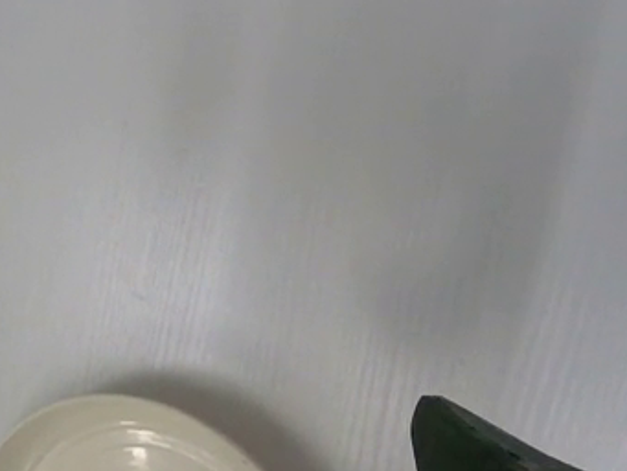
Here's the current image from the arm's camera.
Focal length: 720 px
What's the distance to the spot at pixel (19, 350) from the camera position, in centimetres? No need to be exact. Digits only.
34
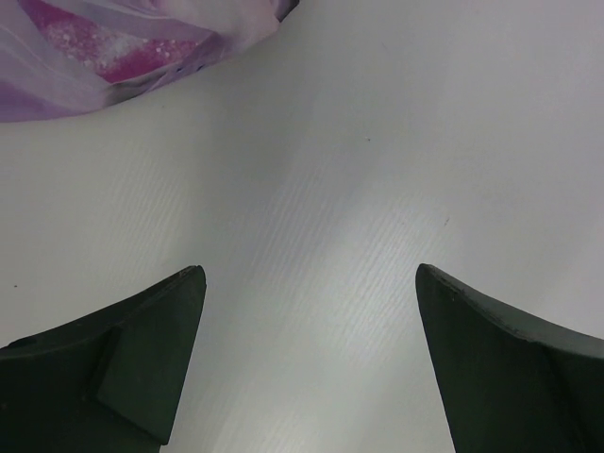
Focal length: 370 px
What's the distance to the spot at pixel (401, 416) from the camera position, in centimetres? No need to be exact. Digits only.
31
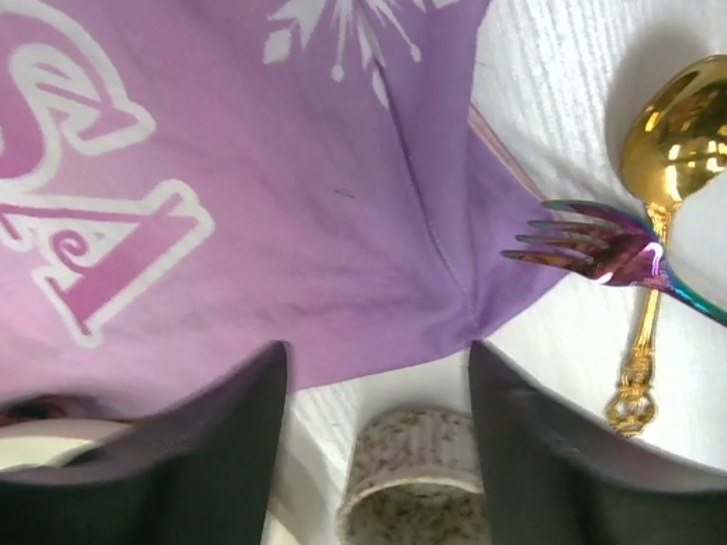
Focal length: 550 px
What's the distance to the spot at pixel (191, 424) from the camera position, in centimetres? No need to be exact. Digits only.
9
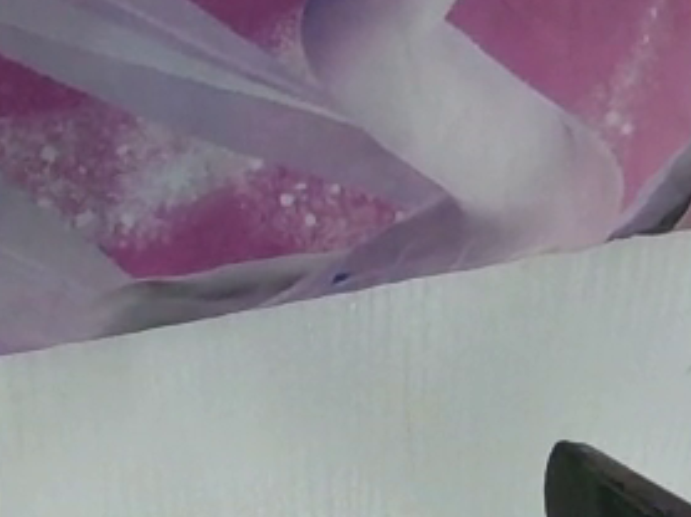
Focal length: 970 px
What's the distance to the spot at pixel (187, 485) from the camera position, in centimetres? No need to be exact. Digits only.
22
